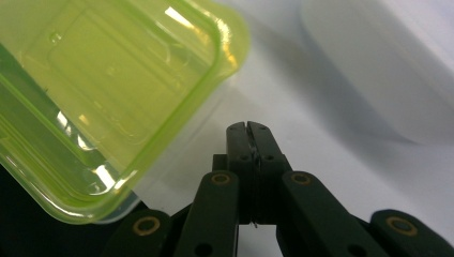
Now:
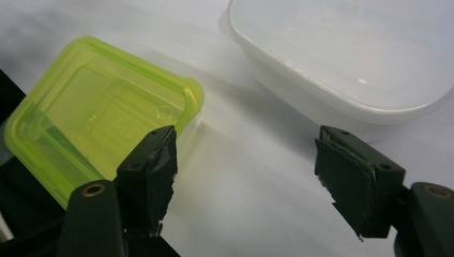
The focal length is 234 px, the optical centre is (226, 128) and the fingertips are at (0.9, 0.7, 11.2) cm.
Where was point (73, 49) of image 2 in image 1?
out of view
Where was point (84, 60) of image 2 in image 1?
out of view
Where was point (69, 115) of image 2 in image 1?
[13, 19]
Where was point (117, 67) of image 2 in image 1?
out of view
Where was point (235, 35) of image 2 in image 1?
out of view
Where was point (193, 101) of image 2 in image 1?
[228, 53]
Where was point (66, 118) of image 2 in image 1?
[9, 23]
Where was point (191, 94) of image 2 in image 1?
[227, 42]
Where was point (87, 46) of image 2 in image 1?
out of view
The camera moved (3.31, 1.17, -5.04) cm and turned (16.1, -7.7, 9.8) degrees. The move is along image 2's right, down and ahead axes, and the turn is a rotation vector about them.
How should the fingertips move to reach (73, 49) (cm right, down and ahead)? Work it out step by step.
Same point in image 1: out of view, so can't triangulate
Depth ≈ 20.0 cm
Right of the camera ≈ -13.3 cm
Down from the camera ≈ -6.8 cm
From the fingertips = (right, down, depth) - fingertips = (-13.3, -6.8, 20.0) - (0.9, 0.7, 11.2) = (-14.2, -7.5, 8.8) cm
Between the fingers? no
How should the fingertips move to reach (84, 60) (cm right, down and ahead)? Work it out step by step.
Same point in image 1: out of view, so can't triangulate
Depth ≈ 20.4 cm
Right of the camera ≈ -12.6 cm
Down from the camera ≈ -6.0 cm
From the fingertips = (right, down, depth) - fingertips = (-12.6, -6.0, 20.4) - (0.9, 0.7, 11.2) = (-13.5, -6.7, 9.2) cm
Between the fingers? no
